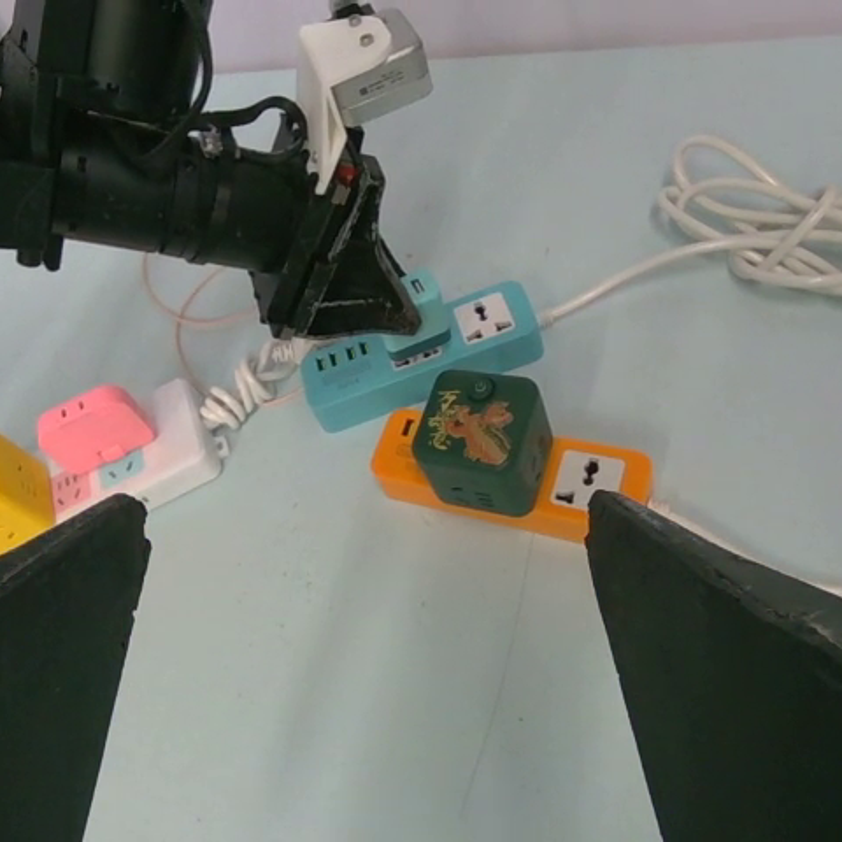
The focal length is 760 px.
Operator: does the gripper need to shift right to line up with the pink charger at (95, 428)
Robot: no
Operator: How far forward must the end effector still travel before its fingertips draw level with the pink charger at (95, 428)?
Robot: 8.9 inches
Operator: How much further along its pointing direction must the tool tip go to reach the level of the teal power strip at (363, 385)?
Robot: 9.9 inches
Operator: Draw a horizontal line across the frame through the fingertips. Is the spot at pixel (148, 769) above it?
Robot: no
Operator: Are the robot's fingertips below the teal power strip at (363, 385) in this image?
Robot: yes
